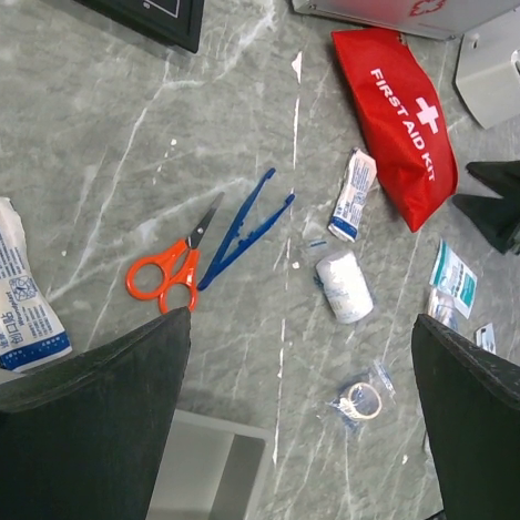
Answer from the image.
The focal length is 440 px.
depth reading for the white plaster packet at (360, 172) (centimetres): 38.9
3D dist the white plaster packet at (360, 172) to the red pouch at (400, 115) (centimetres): 6.1
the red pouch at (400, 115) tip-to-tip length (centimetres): 17.5
